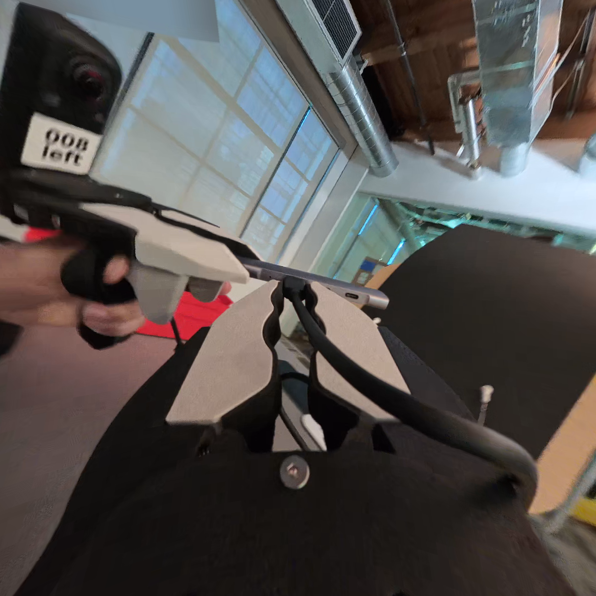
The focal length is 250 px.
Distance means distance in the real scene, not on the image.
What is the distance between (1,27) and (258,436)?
3.069 meters

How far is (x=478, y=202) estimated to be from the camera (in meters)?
2.549

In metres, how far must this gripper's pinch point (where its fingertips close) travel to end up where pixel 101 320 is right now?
0.135

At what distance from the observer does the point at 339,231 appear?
3831 mm

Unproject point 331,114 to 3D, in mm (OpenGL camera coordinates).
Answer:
(436, 2354, -3205)

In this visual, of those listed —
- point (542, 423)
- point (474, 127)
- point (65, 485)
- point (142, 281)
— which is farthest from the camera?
point (474, 127)

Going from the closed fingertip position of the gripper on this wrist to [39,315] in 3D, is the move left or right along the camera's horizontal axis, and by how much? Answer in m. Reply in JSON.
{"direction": "left", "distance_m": 0.168}

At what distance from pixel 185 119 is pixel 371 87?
2227 millimetres

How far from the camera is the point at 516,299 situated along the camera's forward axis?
1.252 feet

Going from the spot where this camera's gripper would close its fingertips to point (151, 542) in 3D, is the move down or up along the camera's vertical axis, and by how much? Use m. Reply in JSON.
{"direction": "down", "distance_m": 0.047}

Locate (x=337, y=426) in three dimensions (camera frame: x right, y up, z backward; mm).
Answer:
(11, -37, -72)

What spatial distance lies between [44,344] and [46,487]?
0.598 ft

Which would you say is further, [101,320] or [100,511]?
[101,320]

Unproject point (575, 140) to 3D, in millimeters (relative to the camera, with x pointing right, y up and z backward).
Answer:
(2458, 1398, -2218)

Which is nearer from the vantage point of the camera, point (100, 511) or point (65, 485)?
point (100, 511)

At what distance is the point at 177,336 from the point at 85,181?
22.8 cm

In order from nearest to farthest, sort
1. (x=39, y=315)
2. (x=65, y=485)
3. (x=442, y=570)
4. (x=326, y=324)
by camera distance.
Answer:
1. (x=442, y=570)
2. (x=326, y=324)
3. (x=39, y=315)
4. (x=65, y=485)

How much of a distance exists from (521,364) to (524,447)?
0.100 metres

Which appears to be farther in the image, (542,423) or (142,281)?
(542,423)

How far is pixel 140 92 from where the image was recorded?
2.125m

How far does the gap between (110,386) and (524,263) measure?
25.28 inches

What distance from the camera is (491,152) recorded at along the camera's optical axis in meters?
2.609

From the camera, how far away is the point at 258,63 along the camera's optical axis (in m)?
2.556

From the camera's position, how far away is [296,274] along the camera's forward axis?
0.150 m

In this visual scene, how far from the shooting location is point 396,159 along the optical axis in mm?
3243

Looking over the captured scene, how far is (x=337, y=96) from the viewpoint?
2515 mm

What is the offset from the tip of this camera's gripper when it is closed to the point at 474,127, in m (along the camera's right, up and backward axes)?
(1.499, 1.443, -1.976)
